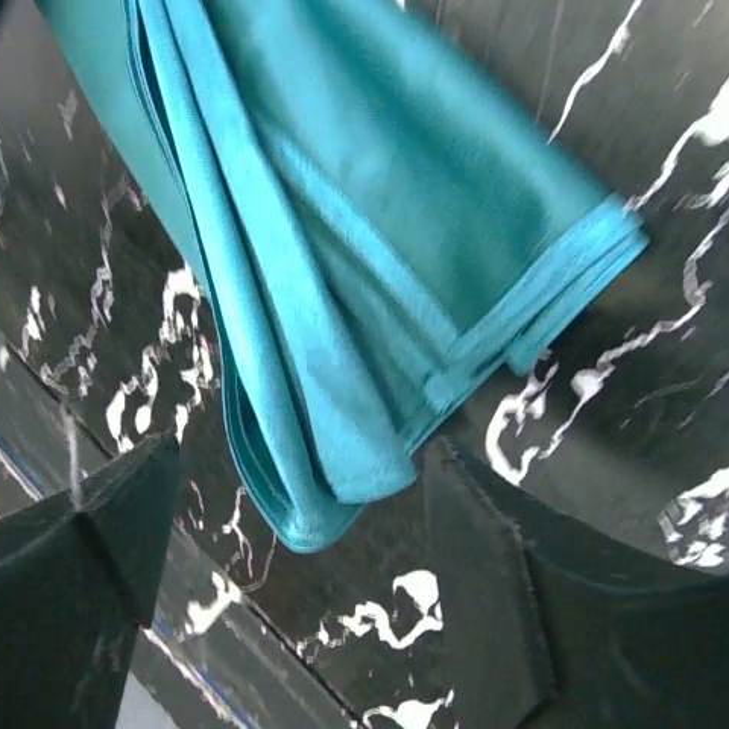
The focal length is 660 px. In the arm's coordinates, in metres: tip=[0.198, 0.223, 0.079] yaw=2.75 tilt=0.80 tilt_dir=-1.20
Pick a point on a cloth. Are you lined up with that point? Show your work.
Cloth: at (400, 239)
Spot straight below the gripper: (386, 396)
Offset right in the picture ≈ -0.007 m, after correcting for the viewing angle (in raw pixels, the point is right of the landing spot)
Offset up in the picture ≈ 0.040 m
Picture right, in the arm's axes = (cos(yaw), sin(yaw)) = (cos(2.75), sin(2.75)) = (-0.924, 0.382)
Picture up, in the arm's axes = (-sin(yaw), cos(yaw)) = (-0.382, -0.924)
Move = offset right × picture right + offset up × picture up = -0.007 × (-0.924, 0.382) + 0.040 × (-0.382, -0.924) = (-0.009, -0.040) m
New position = tip + move = (0.198, 0.223) + (-0.009, -0.040) = (0.189, 0.183) m
Distance to move = √((-0.009)² + (-0.040)²) = 0.041 m
Lined up (within 0.02 m)? 0.041 ≥ 0.02, so no
